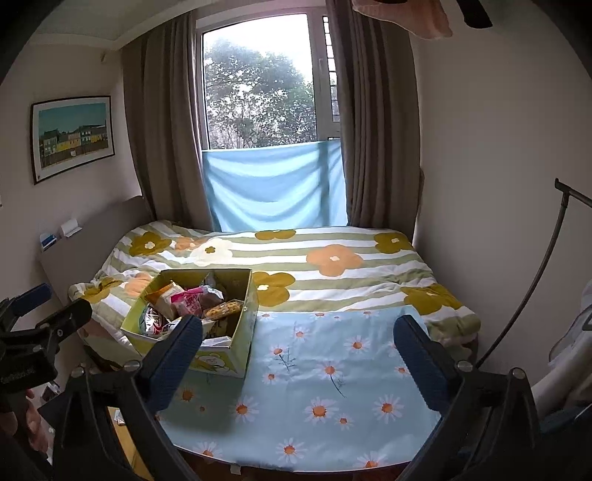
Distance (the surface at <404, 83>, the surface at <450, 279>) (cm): 124.7
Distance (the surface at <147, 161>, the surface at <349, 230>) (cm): 160.3
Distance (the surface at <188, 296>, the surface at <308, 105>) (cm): 155.8
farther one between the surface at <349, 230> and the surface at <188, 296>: surface at <349, 230>
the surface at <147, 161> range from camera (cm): 139.2
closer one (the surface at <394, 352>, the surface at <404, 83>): surface at <394, 352>
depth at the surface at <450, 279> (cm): 100.1
